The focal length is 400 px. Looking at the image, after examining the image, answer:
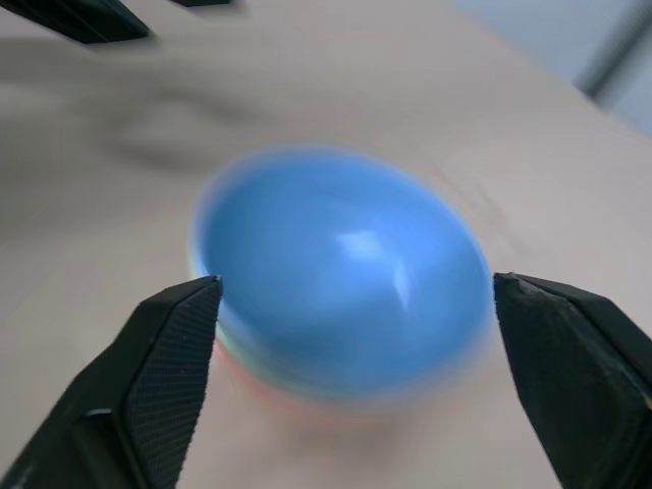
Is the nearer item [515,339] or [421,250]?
[515,339]

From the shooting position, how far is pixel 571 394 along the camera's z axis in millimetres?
70

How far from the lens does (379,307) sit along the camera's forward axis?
223 millimetres

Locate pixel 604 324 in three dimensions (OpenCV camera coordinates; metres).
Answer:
(0.048, 0.014, 0.068)

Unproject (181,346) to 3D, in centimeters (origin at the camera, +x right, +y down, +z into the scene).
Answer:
(-2.7, 2.0, 7.8)

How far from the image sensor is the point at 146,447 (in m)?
0.062

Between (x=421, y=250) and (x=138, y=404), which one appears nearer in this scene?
(x=138, y=404)

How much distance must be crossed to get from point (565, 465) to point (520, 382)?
0.064 ft

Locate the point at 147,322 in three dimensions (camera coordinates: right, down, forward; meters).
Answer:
(-0.031, 0.014, 0.072)

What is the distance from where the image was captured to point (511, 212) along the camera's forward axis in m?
0.382

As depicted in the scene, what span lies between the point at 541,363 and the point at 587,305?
0.049ft

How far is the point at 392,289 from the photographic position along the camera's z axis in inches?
9.01

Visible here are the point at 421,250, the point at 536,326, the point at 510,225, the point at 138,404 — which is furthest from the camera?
the point at 510,225

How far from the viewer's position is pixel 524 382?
86 mm

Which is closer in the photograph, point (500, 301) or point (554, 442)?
point (554, 442)

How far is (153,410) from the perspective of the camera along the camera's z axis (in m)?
0.065

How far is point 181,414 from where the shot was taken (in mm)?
76

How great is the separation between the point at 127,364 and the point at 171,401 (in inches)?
0.53

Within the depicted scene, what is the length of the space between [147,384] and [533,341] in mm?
74

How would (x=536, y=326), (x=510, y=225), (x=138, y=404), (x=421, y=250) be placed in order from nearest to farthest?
(x=138, y=404), (x=536, y=326), (x=421, y=250), (x=510, y=225)

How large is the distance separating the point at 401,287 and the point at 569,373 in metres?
0.159

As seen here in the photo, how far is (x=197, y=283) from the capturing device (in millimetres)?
95
